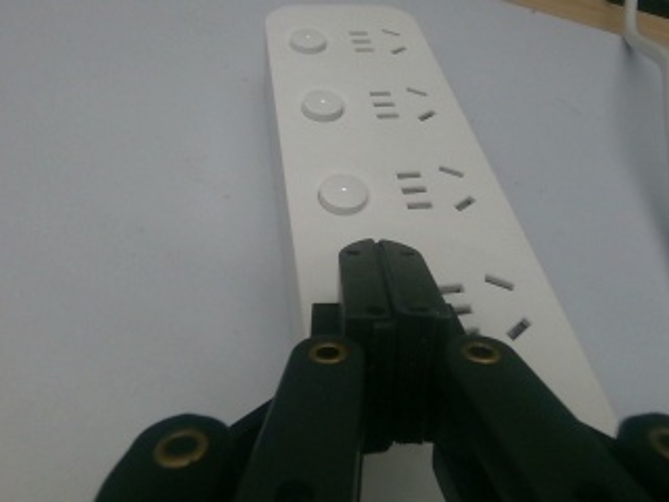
> Now determine: pixel 187,212 or pixel 515,130, which is farther from the camera? Tell me briefly.
Looks like pixel 515,130.
> Could you tell me how far apart pixel 628,279 and pixel 34,137 really are? Give it in inches. Tell me briefly.
Approximately 9.4 in.
> What's the distance from my viewpoint to pixel 628,279? Give it in inches. Tell me briefly.
The camera is 6.6 in from pixel 628,279.
> Along the viewing direction, how far away is pixel 419,116? Give it in inches. Tell me briefly.
Depth: 6.4 in.
> How far off is pixel 40,95 from whoever took this picture? Give it in inches. Tell me briefly.
7.8 in.
